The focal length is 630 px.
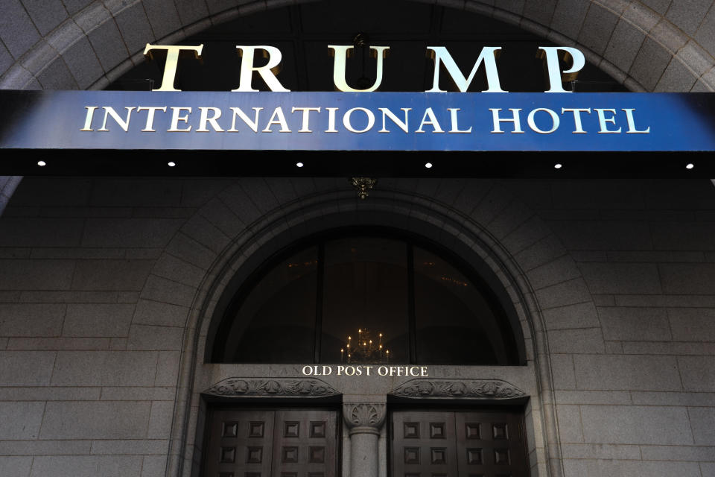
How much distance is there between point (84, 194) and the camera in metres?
9.95

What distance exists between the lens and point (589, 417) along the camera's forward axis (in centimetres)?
843

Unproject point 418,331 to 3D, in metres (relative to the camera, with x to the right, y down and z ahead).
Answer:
(0.93, 1.42, 9.68)

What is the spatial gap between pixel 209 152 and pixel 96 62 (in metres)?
2.32

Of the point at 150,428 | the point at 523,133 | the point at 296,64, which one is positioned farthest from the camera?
the point at 296,64

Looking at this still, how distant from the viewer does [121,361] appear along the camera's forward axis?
345 inches

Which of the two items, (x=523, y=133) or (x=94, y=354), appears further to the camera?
(x=94, y=354)

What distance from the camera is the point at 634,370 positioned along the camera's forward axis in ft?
28.7

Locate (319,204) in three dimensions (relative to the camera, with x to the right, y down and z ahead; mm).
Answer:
(-612, -541, 10070)

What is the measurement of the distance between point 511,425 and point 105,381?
226 inches

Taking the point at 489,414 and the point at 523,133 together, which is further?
the point at 489,414

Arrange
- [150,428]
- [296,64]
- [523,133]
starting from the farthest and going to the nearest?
[296,64] → [150,428] → [523,133]

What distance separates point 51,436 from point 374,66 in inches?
273

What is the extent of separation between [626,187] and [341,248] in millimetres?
4684

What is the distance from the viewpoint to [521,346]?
30.9 ft

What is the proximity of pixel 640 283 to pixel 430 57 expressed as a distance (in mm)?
4885

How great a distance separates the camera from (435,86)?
6586 mm

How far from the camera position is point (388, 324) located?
9.76 metres

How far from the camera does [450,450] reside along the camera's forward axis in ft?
29.2

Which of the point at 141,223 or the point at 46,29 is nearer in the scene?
the point at 46,29

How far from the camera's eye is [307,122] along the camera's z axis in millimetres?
6176

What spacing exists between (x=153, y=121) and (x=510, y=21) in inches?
175

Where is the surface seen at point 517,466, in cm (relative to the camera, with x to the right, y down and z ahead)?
(223, 319, 881)
